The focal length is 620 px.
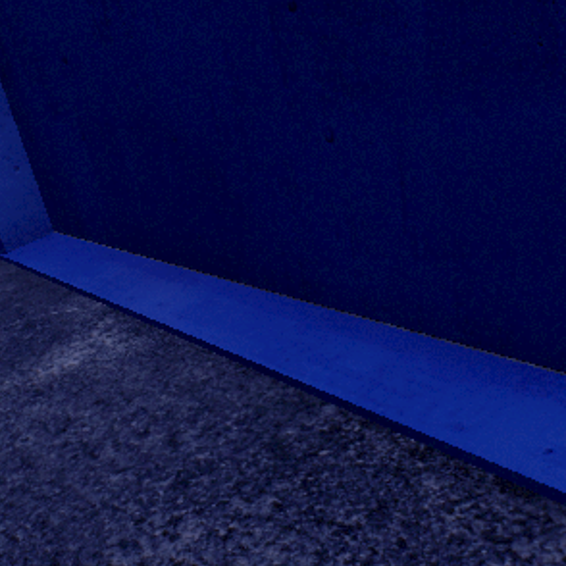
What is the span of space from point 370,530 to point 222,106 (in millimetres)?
1913

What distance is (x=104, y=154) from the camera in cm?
381

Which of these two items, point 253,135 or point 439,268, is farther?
point 253,135

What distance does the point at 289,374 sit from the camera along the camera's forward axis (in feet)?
8.27

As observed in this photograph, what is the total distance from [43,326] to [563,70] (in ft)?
9.10

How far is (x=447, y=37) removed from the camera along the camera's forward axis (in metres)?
2.05

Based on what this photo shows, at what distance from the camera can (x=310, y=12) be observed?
2330mm

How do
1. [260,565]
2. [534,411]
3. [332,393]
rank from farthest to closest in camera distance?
[332,393] → [534,411] → [260,565]

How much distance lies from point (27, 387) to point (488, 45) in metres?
2.33

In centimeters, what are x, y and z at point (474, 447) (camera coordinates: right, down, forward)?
(56, 51, 202)

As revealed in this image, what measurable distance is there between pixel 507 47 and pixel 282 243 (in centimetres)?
131

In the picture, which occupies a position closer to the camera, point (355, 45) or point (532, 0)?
point (532, 0)

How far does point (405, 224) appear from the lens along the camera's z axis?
246cm

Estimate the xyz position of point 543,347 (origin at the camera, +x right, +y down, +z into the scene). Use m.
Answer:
(0.84, 0.23, 2.29)

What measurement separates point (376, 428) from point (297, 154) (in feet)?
3.81

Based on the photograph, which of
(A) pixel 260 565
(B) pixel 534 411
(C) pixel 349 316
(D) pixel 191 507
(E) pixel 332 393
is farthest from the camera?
(C) pixel 349 316

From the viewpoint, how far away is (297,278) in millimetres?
3022

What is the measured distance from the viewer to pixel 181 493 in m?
2.04

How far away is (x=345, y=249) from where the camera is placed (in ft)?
8.93

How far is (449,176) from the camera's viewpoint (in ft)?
7.37

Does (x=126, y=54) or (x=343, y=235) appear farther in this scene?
(x=126, y=54)

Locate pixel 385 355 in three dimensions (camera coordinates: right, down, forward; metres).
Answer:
(0.38, 0.29, 2.55)

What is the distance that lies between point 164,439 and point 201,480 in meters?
0.30
